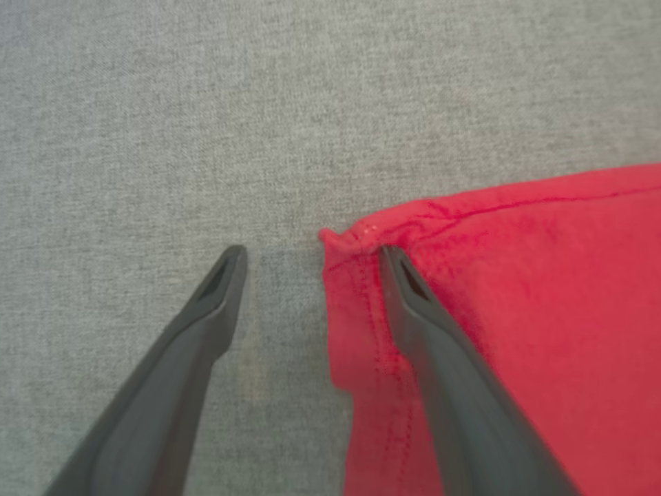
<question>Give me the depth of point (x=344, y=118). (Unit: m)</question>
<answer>Around 0.109 meters.</answer>
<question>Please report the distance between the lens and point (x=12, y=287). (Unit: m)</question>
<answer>The depth is 0.109 meters.</answer>
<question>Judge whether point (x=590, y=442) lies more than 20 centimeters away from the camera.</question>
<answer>no</answer>
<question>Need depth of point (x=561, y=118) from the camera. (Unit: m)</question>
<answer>Maybe 0.108 meters.</answer>
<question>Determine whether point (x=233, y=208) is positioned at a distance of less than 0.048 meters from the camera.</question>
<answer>no</answer>
